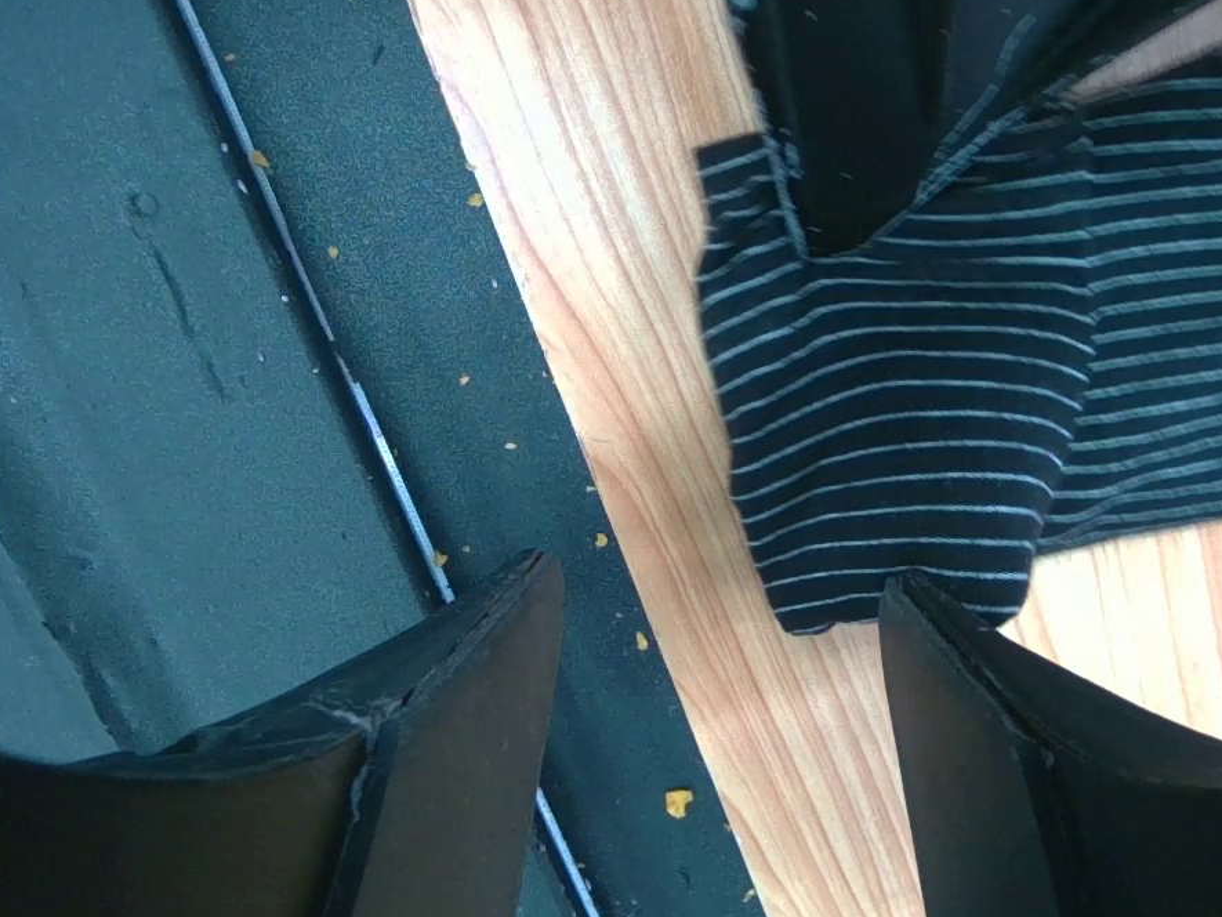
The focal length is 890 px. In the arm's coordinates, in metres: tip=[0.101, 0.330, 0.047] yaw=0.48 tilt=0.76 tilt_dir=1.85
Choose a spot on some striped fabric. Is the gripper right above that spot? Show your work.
Striped fabric: pixel (1148, 339)
Spot straight below the gripper: (695, 546)
Offset right in the picture ≈ 0.094 m
Offset up in the picture ≈ 0.042 m
Picture right, in the arm's axes = (cos(yaw), sin(yaw)) = (cos(0.48), sin(0.48)) = (0.887, 0.462)
Picture up, in the arm's axes = (-sin(yaw), cos(yaw)) = (-0.462, 0.887)
Move = offset right · picture right + offset up · picture up = 0.094 · (0.887, 0.462) + 0.042 · (-0.462, 0.887) = (0.064, 0.081) m
Goal = tip + move = (0.101, 0.330) + (0.064, 0.081) = (0.165, 0.411) m
Length of the move = √(0.064² + 0.081²) = 0.103 m
Lined up (within 0.02 m)? 0.103 ≥ 0.02, so no
